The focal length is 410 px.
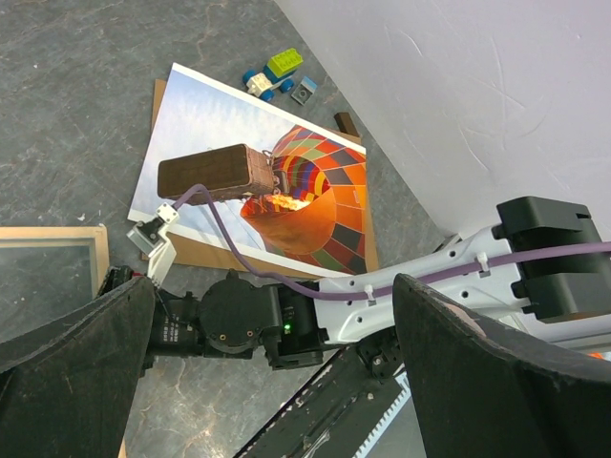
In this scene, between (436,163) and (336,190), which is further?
(436,163)

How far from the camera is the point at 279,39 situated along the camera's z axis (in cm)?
84.8

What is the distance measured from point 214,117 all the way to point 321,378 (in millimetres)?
440

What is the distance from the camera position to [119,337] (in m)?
0.110

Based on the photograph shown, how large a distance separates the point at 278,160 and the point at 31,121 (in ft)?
1.205

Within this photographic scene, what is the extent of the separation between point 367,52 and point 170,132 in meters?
0.468

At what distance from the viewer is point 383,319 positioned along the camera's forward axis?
368 mm

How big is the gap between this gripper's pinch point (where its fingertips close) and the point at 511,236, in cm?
24.2

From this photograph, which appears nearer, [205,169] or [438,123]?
[205,169]

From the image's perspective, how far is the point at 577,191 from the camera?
73.4cm

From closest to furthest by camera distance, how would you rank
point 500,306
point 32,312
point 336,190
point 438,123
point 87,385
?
1. point 87,385
2. point 500,306
3. point 32,312
4. point 336,190
5. point 438,123

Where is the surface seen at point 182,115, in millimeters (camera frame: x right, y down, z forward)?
(-194, -178, 637)

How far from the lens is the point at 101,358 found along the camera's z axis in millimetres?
99

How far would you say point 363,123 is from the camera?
35.95 inches

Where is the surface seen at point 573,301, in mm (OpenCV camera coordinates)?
(181, 50, 291)

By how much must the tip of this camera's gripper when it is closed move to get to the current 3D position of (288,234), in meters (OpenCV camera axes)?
(-0.015, -0.011, 0.513)

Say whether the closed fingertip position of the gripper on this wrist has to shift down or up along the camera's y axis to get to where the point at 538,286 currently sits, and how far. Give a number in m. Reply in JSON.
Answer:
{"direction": "down", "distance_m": 0.022}

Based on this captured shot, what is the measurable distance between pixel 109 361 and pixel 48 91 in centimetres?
57.3

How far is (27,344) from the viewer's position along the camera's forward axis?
8.1 centimetres

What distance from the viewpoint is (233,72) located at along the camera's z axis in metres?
0.740

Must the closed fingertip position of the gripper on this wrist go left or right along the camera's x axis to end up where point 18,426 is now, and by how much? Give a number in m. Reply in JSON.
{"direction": "left", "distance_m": 0.036}

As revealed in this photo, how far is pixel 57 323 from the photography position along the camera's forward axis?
94 millimetres

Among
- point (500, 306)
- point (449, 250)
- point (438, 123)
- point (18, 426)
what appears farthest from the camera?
point (438, 123)

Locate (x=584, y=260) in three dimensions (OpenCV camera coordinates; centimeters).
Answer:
(21.2, 2.4, 32.8)

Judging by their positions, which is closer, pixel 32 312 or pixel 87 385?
pixel 87 385

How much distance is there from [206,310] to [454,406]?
278mm

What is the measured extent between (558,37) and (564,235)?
47.7 centimetres
